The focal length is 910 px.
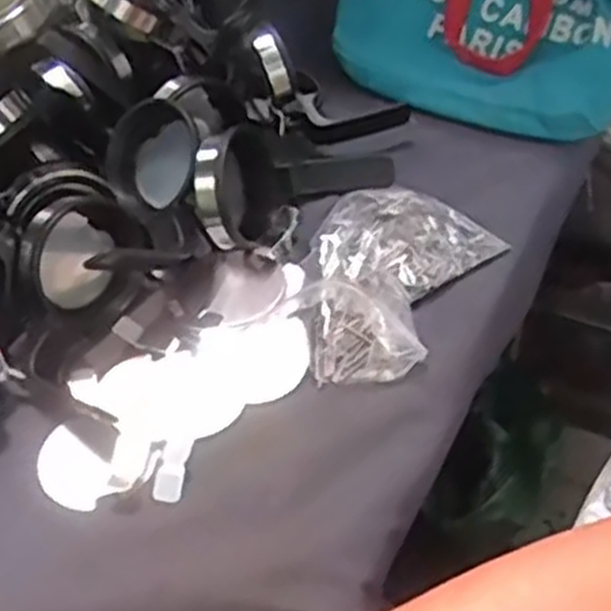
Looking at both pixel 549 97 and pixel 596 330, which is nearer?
pixel 549 97

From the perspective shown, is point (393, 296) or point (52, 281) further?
point (52, 281)

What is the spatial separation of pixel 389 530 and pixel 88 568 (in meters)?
0.136

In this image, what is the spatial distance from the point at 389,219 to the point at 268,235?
76 millimetres

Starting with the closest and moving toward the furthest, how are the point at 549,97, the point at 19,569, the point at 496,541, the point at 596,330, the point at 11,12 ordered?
1. the point at 19,569
2. the point at 11,12
3. the point at 549,97
4. the point at 496,541
5. the point at 596,330

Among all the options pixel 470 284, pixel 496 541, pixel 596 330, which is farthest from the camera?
pixel 596 330

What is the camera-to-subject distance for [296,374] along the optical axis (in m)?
0.485

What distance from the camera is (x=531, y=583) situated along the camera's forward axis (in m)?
0.323

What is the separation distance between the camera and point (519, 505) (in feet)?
2.686

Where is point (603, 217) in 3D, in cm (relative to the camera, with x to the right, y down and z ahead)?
(39.1, -11.5, 117.8)

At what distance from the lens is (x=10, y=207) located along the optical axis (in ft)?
1.677

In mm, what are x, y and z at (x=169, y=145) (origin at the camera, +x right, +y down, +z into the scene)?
(-84, -98, 564)

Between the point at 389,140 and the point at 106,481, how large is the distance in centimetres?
31.0

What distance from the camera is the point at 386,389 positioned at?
482mm

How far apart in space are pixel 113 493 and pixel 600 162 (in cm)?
67.8

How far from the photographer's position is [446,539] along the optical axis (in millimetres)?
799

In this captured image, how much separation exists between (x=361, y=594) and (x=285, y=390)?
0.114 meters

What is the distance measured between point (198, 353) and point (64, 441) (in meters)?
0.081

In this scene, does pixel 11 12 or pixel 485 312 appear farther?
pixel 485 312

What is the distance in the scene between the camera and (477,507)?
2.679ft

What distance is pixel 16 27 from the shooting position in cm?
48.1

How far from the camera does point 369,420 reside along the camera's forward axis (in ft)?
1.552

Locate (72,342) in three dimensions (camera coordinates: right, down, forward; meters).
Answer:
(-0.122, 0.019, 0.486)
